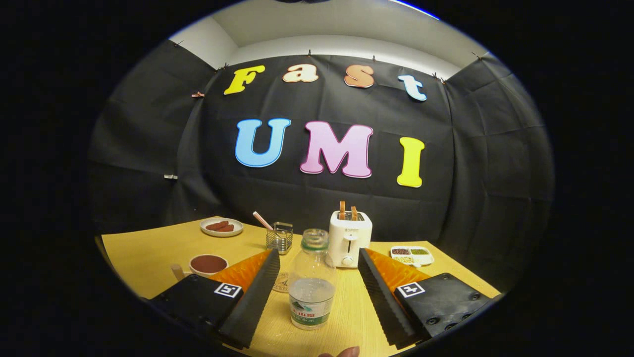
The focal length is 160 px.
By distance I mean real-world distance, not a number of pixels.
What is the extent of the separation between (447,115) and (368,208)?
91.5 centimetres

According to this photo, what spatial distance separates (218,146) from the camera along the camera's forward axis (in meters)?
0.825

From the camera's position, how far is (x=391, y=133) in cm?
76.1

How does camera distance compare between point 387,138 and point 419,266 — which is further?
point 387,138

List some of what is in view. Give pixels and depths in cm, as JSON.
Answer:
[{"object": "small square black-and-white marker tag", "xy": [227, 290], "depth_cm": 5.8}]

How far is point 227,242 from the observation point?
492 millimetres

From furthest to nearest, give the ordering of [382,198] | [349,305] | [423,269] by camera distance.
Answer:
1. [382,198]
2. [423,269]
3. [349,305]

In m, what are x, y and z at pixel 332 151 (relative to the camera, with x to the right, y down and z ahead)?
(0.054, -0.180, 0.758)

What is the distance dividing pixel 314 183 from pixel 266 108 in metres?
0.572

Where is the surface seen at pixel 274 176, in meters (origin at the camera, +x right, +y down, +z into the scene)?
(-0.231, -0.046, 0.780)

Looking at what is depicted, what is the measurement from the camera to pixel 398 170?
750 millimetres

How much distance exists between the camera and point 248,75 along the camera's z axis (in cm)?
84.1

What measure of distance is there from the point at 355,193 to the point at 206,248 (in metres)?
0.672

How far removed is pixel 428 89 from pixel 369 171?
2.942 ft

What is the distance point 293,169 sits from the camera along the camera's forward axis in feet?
2.526

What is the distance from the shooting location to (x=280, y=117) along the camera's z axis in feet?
2.605

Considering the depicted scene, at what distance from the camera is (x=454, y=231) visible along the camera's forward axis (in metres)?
0.675

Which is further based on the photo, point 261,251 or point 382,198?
point 382,198
